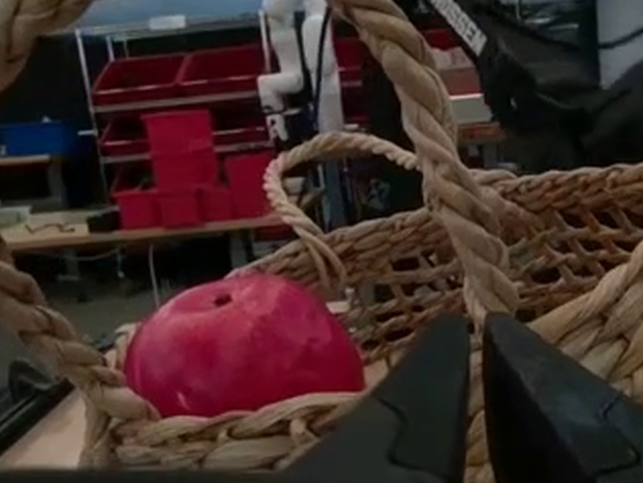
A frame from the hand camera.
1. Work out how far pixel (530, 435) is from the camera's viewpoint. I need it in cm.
Close to 7.6 centimeters.
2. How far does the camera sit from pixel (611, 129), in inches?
Approximately 18.9 inches.
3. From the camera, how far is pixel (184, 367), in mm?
176 millimeters.
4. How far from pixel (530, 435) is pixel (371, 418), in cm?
Somewhere around 2.1 centimeters.
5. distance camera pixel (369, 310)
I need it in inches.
Roughly 13.3 inches.
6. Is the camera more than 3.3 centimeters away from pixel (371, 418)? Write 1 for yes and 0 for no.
1
